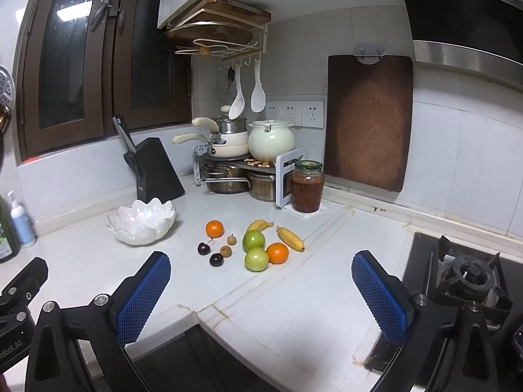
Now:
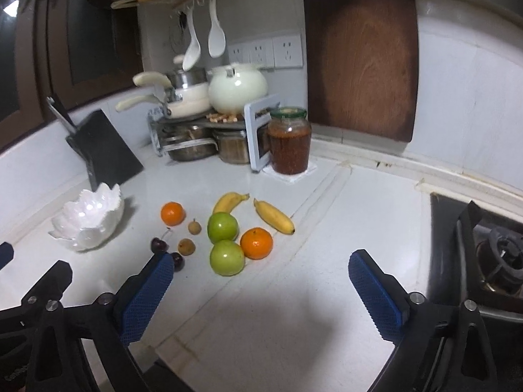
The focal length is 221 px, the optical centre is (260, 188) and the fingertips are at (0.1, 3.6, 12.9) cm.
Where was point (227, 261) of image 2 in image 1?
[257, 260]
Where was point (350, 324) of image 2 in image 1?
[338, 307]
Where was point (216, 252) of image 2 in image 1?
[250, 253]
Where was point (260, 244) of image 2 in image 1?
[280, 253]
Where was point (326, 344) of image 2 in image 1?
[320, 317]
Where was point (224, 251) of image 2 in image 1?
[256, 253]
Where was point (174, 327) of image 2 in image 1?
[214, 300]
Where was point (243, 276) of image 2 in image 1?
[266, 273]
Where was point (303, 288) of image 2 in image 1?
[307, 283]
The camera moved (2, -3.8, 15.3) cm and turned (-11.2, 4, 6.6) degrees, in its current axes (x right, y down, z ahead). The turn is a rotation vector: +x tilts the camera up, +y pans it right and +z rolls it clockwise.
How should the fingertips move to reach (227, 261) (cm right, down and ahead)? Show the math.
In image 1: (257, 260)
Lens distortion: small
Without the rotation = (257, 260) rotated by (11.2, -4, -6.6) degrees = (248, 215)
Disparity in y = 215 − 261 = -46 px
Pixels from centre = 215 − 188 = 27 px
Depth = (focal length × move down − pixels from centre × move ahead) ÷ disparity = (221 × (-3.8) − 27 × 15.3) ÷ (-46) = (-839.8 − 413.1) ÷ (-46) = -1252.9 ÷ (-46) = 27.2 cm
Right of the camera ≈ -4.3 cm
Down from the camera ≈ 9.4 cm
Offset = (right, down, depth) − fingertips = (-4.3, 9.4, 27.2) − (0.1, 3.6, 12.9) = (-4.4, 5.8, 14.3) cm
Would closing now pinch that exact spot? no
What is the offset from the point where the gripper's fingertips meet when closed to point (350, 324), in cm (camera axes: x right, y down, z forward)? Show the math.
In image 1: (338, 307)
Lens distortion: too large to triangulate
Estimated depth ≈ 20.8 cm
Right of the camera ≈ 10.5 cm
Down from the camera ≈ 16.0 cm
Offset = (right, down, depth) − fingertips = (10.5, 16.0, 20.8) − (0.1, 3.6, 12.9) = (10.4, 12.4, 7.9) cm
Would closing now pinch that exact spot? no
